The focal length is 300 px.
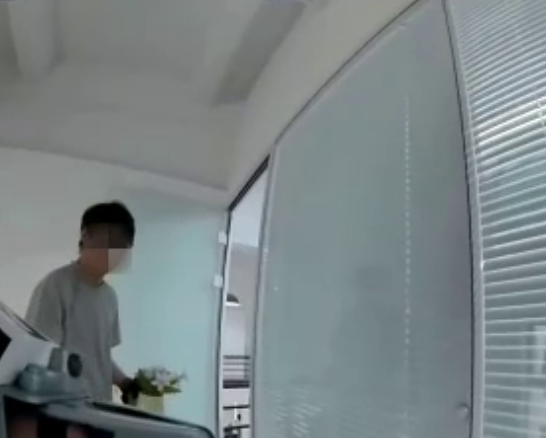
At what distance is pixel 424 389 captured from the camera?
1.554 feet

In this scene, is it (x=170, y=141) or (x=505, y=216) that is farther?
(x=170, y=141)

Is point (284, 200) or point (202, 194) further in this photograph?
point (202, 194)

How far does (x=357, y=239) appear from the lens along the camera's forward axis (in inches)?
33.25

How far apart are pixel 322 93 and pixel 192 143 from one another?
175.5 centimetres

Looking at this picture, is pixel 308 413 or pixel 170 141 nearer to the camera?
pixel 308 413

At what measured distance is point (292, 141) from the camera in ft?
5.179

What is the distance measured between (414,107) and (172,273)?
6.896 ft

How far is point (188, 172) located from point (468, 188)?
2509 millimetres

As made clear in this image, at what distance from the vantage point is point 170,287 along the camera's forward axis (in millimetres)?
2358

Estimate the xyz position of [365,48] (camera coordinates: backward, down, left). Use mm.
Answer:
(-1144, -684, -306)

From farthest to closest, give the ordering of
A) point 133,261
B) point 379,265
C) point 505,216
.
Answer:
point 133,261, point 379,265, point 505,216

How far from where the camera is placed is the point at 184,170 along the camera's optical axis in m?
2.768

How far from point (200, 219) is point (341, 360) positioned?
203.0 centimetres

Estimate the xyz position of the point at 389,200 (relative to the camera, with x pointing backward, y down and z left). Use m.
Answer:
(-0.760, -0.060, -0.294)

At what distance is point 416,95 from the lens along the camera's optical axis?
0.789 m

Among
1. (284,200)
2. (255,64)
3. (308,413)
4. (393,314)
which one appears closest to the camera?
(393,314)

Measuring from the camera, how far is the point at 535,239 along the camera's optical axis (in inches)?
14.45

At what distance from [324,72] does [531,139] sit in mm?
1148

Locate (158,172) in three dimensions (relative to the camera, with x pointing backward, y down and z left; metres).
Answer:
(-2.698, -0.401, 0.947)

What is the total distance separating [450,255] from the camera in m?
0.525

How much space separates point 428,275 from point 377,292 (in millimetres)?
170

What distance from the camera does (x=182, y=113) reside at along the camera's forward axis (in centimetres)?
295.0
